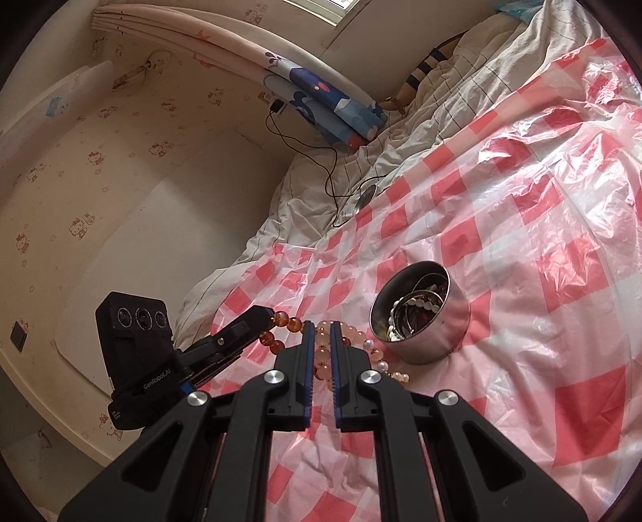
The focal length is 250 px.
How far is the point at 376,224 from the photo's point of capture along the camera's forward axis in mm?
463

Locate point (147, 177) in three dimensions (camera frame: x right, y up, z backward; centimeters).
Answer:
(-75.7, 39.8, -81.7)

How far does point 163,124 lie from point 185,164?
33.7cm

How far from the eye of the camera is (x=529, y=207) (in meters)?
0.19

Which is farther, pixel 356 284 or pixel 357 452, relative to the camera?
pixel 356 284

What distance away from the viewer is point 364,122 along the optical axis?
2.375 ft

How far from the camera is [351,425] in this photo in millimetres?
68

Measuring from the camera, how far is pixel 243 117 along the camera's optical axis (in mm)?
1065

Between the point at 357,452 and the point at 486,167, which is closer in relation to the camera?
the point at 357,452

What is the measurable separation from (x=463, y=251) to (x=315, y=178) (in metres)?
0.68

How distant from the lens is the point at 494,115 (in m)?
0.26

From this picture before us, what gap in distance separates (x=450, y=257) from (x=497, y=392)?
17.3 cm

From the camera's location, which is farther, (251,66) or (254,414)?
(251,66)

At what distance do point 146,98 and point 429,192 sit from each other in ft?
5.20

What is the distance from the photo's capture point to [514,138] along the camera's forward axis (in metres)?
0.23

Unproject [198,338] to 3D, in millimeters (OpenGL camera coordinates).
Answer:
(-311, -173, -547)

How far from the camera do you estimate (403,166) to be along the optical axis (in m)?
0.53
